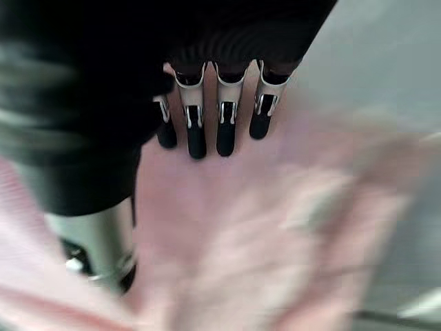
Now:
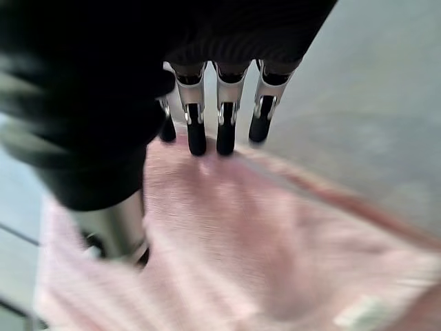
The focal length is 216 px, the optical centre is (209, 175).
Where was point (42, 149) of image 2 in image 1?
on the gripper
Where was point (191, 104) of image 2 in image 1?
on the gripper
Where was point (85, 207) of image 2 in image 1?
on the gripper
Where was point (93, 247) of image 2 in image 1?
on the gripper
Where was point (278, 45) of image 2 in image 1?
on the gripper
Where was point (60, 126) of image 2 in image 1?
on the gripper
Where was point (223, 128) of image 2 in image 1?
on the gripper
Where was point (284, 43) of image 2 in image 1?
on the gripper
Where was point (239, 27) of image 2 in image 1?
on the gripper
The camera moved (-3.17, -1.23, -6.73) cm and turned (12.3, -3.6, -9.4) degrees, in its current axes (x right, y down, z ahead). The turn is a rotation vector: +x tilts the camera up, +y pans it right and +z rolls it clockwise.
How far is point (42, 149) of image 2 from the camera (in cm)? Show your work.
Same point in image 1: it moves with the camera, so can't triangulate
Depth: about 5.2 cm
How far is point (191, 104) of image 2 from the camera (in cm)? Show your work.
Same point in image 1: it moves with the camera, so can't triangulate
Depth: about 14.3 cm
